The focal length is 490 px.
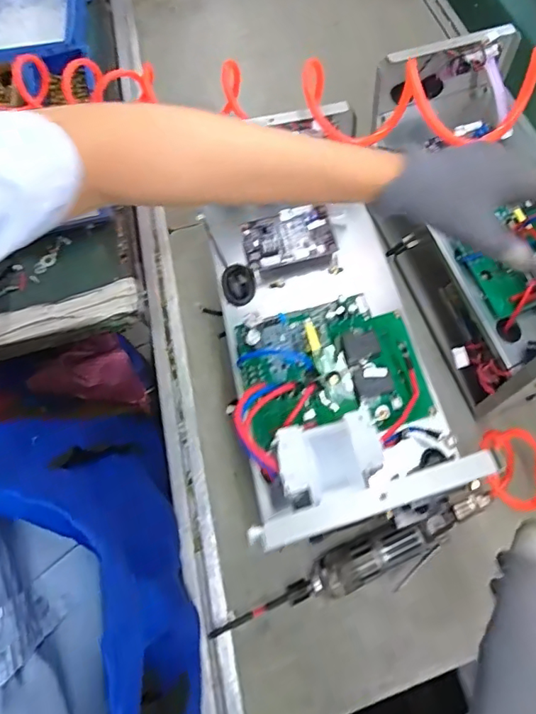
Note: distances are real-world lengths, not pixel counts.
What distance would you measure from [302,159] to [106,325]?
0.467m

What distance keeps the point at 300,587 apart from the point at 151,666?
0.593ft

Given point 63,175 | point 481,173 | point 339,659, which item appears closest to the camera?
point 63,175

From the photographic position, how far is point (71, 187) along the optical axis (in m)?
0.285

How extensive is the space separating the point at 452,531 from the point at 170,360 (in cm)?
40.2

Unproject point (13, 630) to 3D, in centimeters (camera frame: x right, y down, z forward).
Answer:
(-12.0, 12.4, 30.2)

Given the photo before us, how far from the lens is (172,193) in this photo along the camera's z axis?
1.041 feet

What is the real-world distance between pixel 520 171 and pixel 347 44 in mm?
762

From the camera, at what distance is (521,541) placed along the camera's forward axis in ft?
1.083

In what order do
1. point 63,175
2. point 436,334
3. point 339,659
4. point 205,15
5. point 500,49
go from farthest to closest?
point 205,15 → point 436,334 → point 339,659 → point 500,49 → point 63,175

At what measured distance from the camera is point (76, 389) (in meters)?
0.856

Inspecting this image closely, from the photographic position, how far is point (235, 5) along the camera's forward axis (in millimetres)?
881

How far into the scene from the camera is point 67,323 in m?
0.695

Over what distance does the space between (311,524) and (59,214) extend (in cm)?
24.7

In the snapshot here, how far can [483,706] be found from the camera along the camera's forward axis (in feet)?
1.013

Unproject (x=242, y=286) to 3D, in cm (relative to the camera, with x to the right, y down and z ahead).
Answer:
(-2.4, -8.2, 52.2)

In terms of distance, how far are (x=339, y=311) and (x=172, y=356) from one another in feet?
1.001

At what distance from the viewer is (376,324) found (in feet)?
1.575

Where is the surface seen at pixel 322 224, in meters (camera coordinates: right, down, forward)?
(0.059, -0.145, 0.500)

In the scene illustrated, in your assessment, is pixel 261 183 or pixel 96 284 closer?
pixel 261 183

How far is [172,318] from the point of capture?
707mm

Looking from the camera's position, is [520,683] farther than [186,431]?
No

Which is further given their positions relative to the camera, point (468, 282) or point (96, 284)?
point (96, 284)
